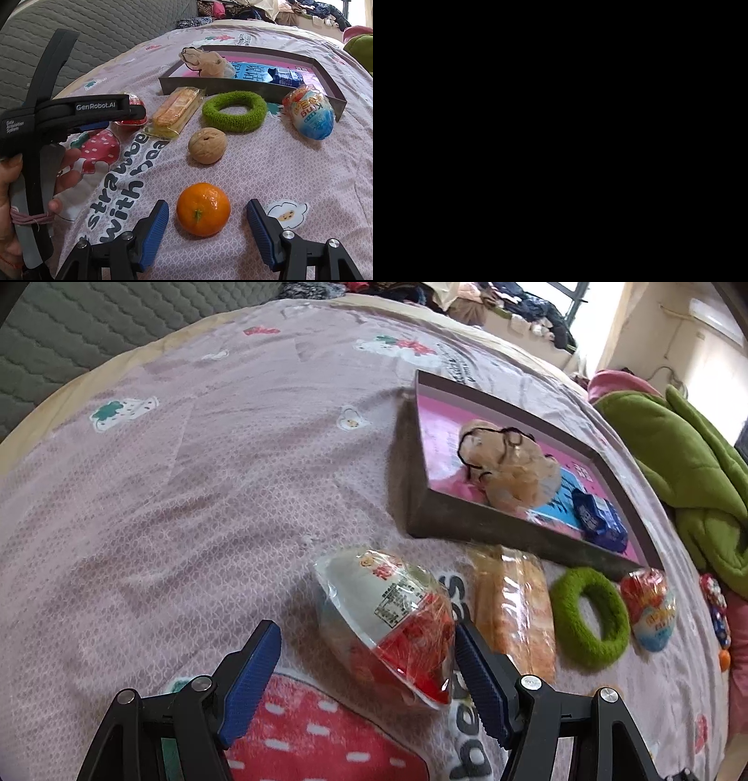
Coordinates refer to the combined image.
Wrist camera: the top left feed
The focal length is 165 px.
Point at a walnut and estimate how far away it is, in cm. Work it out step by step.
Position in the image: (207, 145)
Edges: (199, 163), (215, 128)
Size in the image = sqrt((215 - 199)**2 + (163 - 128)**2) = 38 px
Real size ~ 3.4 cm
Distance from the camera = focal length * real size / size in the image = 165 * 3.4 / 38 = 14.8 cm
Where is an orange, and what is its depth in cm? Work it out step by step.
Position in the image: (203, 209)
Edges: (178, 198), (227, 222)
Size in the image = sqrt((227 - 178)**2 + (222 - 198)**2) = 55 px
Real size ~ 3.7 cm
Distance from the camera = focal length * real size / size in the image = 165 * 3.7 / 55 = 11.1 cm
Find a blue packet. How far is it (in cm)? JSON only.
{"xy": [286, 77], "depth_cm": 21.5}
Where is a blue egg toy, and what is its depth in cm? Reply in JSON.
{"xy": [312, 117], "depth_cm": 14.1}
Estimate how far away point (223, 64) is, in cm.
23.2
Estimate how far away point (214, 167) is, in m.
0.147
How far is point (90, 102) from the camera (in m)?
0.094
